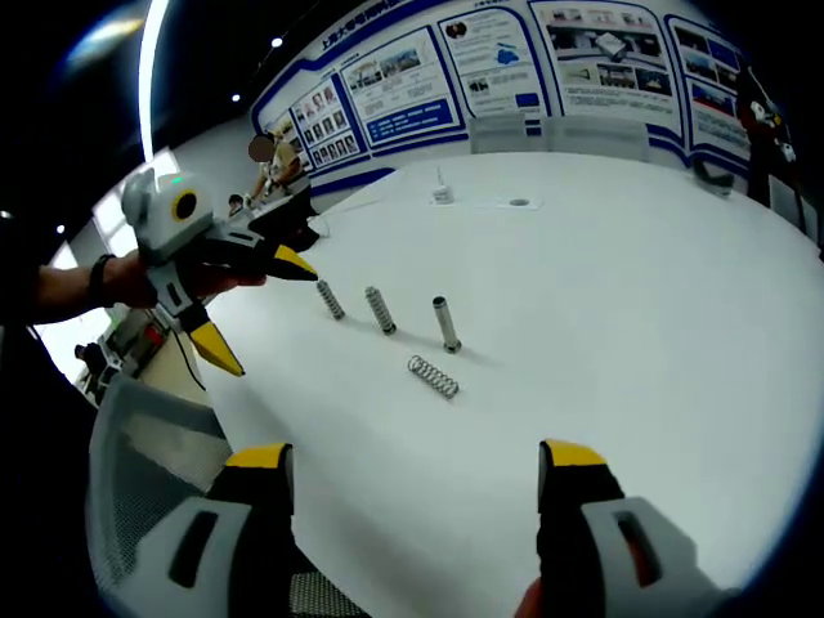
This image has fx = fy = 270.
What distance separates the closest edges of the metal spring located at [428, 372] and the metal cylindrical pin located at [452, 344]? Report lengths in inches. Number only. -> 1
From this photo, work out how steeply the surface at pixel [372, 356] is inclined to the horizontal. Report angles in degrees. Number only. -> 0
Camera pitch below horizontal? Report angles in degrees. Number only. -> 37
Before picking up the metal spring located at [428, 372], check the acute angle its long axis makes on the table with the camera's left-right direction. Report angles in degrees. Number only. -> 50
